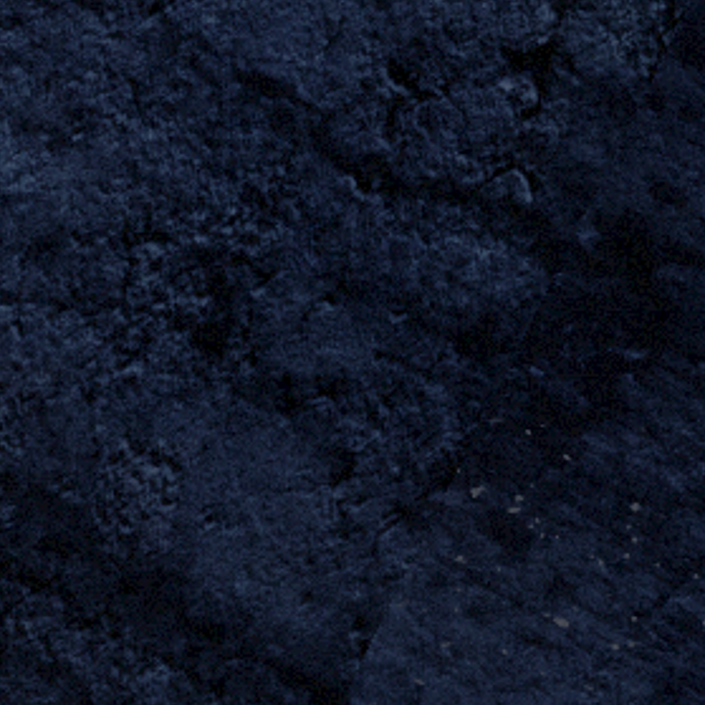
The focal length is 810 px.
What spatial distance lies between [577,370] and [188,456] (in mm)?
2846

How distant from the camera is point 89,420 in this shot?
1.04 m

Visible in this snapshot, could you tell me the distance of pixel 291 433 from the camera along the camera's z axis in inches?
42.2

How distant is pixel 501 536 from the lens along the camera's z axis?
3572 millimetres

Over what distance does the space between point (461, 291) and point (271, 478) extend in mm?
350

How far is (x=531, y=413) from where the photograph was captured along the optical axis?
3630 millimetres

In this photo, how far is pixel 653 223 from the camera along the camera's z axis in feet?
12.3

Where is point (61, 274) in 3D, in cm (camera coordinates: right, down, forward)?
(-40, -11, 104)

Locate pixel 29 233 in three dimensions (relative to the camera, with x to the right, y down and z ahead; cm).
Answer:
(-45, -16, 104)

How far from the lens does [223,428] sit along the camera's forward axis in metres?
1.06

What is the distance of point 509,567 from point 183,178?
9.35ft

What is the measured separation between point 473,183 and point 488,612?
2.75 metres

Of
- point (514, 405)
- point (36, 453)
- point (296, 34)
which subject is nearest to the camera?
point (36, 453)

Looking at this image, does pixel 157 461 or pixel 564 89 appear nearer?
pixel 157 461

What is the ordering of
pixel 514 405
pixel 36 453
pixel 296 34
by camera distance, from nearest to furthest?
pixel 36 453
pixel 296 34
pixel 514 405

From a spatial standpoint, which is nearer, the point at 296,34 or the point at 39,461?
the point at 39,461

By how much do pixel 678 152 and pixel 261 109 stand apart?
3119 mm

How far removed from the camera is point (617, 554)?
3625mm

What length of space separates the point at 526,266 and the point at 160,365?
499 mm

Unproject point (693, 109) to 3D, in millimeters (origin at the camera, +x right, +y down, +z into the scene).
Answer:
(1404, -1051, 3829)

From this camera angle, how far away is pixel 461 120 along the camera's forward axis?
114 centimetres

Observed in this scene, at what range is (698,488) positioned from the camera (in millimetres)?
3687

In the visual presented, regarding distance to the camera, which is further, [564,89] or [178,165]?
[564,89]
